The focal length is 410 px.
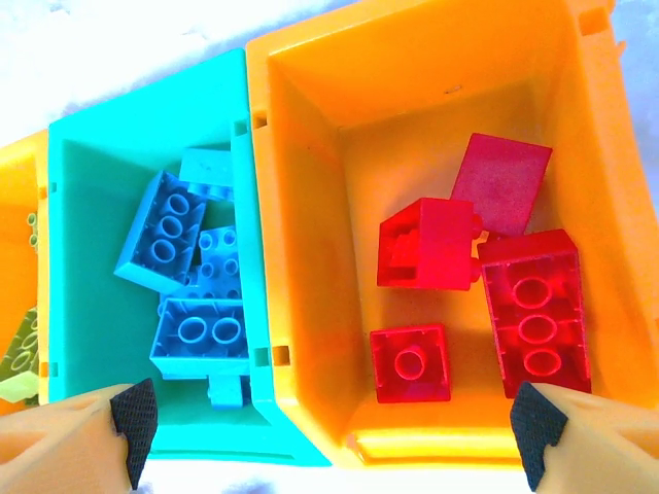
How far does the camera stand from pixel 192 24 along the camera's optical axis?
0.28 meters

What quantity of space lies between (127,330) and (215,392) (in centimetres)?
6.1

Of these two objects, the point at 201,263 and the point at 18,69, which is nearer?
the point at 201,263

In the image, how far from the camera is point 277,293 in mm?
145

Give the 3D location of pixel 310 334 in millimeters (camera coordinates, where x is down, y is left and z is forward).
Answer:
(31, 7, 153)

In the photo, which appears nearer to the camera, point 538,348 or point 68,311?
point 538,348

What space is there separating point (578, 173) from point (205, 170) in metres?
0.18

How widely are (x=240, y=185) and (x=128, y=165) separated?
0.12m

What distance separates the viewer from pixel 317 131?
0.19m

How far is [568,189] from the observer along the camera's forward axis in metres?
0.15

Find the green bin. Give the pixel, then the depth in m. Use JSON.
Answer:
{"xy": [82, 165], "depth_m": 0.210}

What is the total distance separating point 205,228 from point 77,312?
0.09 meters

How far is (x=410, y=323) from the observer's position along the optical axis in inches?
7.96

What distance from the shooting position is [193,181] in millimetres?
225

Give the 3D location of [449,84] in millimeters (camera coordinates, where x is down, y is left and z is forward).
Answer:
(-79, -57, 190)

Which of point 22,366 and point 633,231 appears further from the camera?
point 22,366

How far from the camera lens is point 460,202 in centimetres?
15.0

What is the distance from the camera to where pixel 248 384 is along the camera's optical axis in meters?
0.20
